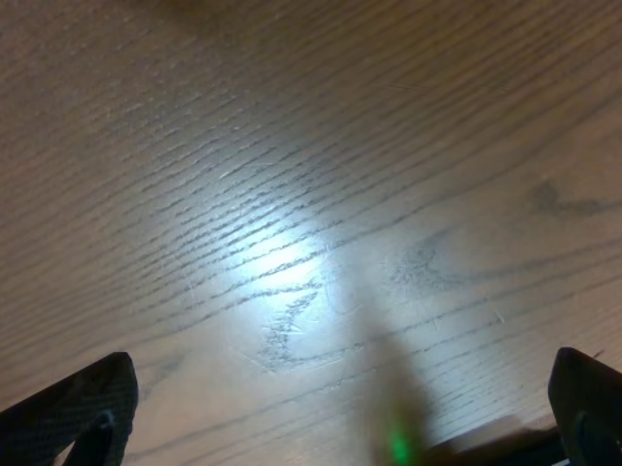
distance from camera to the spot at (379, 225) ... 21.1 cm.
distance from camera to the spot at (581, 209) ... 21.4 cm.
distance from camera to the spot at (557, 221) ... 21.6 cm.
